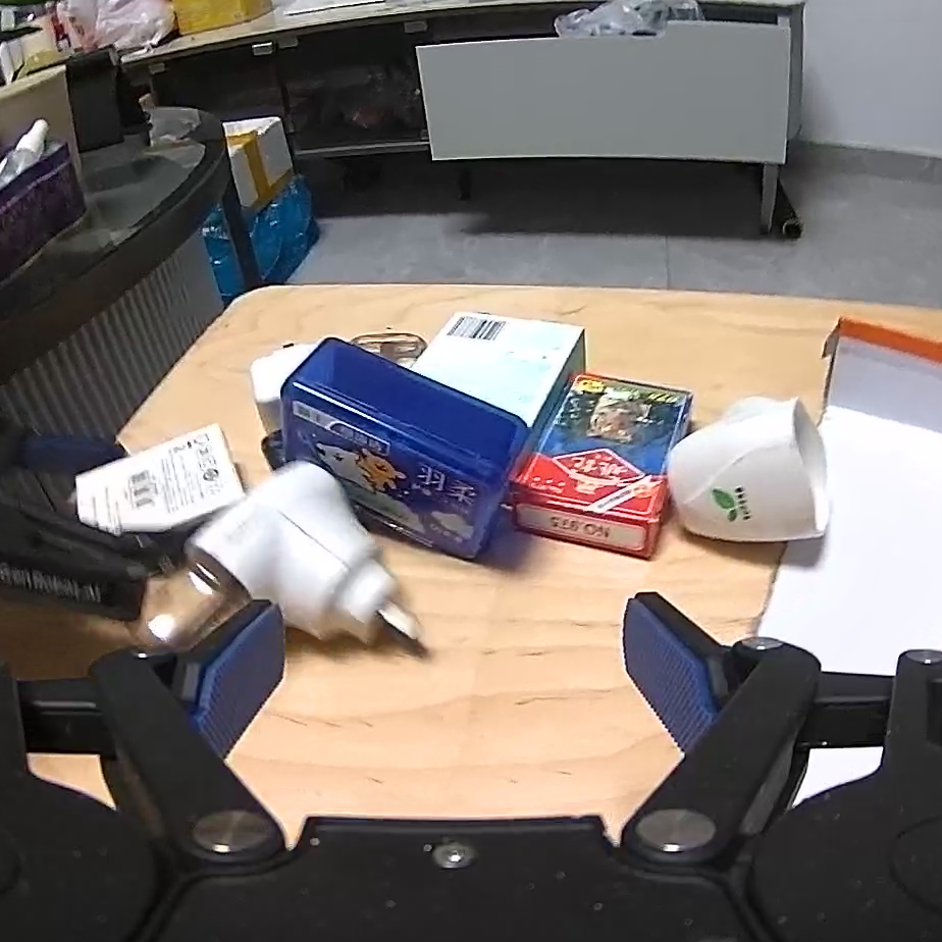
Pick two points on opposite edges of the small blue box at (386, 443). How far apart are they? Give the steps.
Physical size: about 9.0 cm
Edge pixels: (282, 398), (505, 495)
Size in the image = sqrt((505 - 282)^2 + (495 - 398)^2) = 243 px
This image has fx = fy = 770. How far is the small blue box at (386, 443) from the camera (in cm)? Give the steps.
Depth = focal length * physical size / size in the image = 770 * 9.0 / 243 = 28.5 cm
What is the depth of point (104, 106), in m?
0.68
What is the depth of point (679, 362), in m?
0.39
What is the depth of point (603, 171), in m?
1.58
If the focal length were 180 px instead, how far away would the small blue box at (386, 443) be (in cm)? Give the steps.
Depth = focal length * physical size / size in the image = 180 * 9.0 / 243 = 6.7 cm
